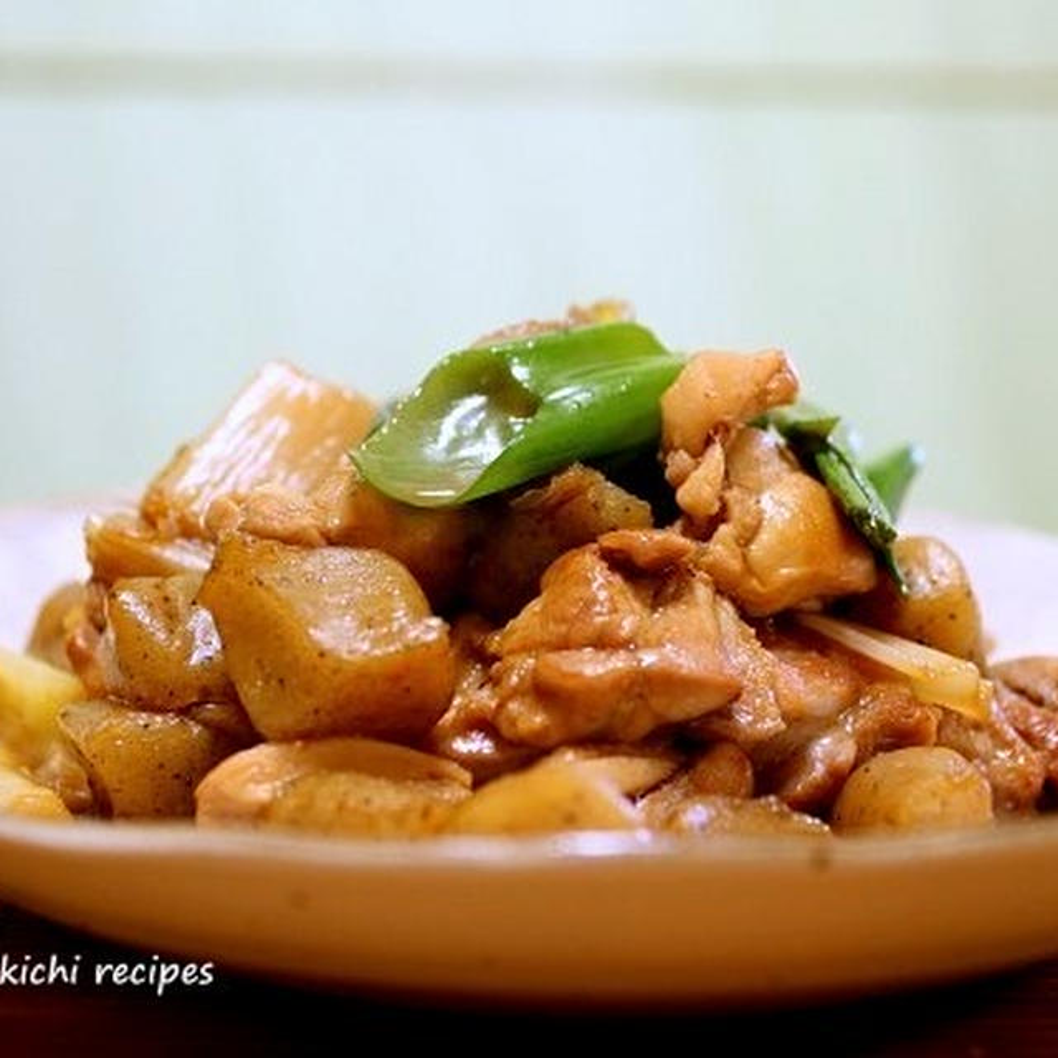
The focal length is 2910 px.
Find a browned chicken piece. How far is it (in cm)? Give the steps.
Position in the image: (615, 650)
Endpoints: (496, 683), (734, 617)
Apparent size = √((734 − 496)² + (683 − 617)²) = 247 px
Actual size ≈ 3.4 cm
Depth = focal length × actual size / apparent size = 2910 × 3.4 / 247 = 40.1 cm
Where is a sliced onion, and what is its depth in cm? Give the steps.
Position in the image: (913, 665)
Endpoints: (799, 614), (991, 703)
Apparent size = √((991 − 799)² + (703 − 614)²) = 212 px
Actual size ≈ 3.1 cm
Depth = focal length × actual size / apparent size = 2910 × 3.1 / 212 = 42.6 cm
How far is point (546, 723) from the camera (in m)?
0.393
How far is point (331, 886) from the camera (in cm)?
33.6
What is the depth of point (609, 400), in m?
0.430
